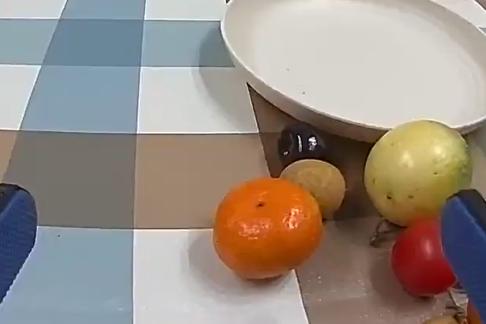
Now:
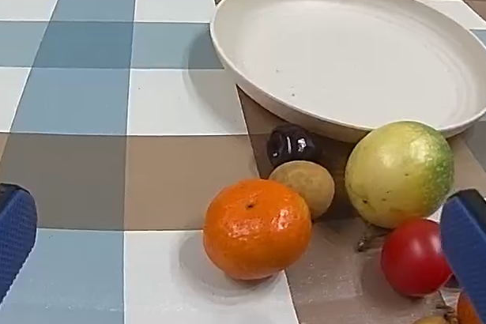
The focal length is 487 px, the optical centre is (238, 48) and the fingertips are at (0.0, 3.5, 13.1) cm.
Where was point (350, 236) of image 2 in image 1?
[362, 235]
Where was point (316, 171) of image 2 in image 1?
[326, 170]
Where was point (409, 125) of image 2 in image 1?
[430, 123]
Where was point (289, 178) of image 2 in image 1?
[299, 177]
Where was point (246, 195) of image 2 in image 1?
[256, 194]
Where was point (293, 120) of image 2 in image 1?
[304, 118]
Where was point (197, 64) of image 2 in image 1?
[208, 62]
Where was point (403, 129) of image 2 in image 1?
[425, 128]
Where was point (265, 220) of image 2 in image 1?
[275, 219]
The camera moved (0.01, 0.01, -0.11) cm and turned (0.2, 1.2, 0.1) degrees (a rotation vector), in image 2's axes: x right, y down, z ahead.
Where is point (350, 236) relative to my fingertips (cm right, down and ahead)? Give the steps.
Match in image 1: (362, 235)
Lens distortion: too large to triangulate
Depth: about 24.0 cm
Right of the camera: about 6.0 cm
Down from the camera: about 10.0 cm
From the fingertips = (right, down, depth) - fingertips = (6.0, 10.0, 24.0) - (0.0, 3.5, 13.1) = (6.0, 6.5, 10.9) cm
Would closing now pinch that exact spot? no
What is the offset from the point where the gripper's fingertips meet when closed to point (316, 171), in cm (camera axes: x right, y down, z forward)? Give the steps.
Match in image 1: (326, 170)
Lens distortion: small
Without the rotation = (326, 170) rotated by (-0.2, -1.2, -0.1) degrees = (316, 171)
Shift in x = 316 - 316 = 0 px, too small to triangulate
Depth: about 24.1 cm
Right of the camera: about 4.0 cm
Down from the camera: about 6.3 cm
From the fingertips = (right, down, depth) - fingertips = (4.0, 6.3, 24.1) - (0.0, 3.5, 13.1) = (4.0, 2.8, 11.0) cm
Would closing now pinch that exact spot? no
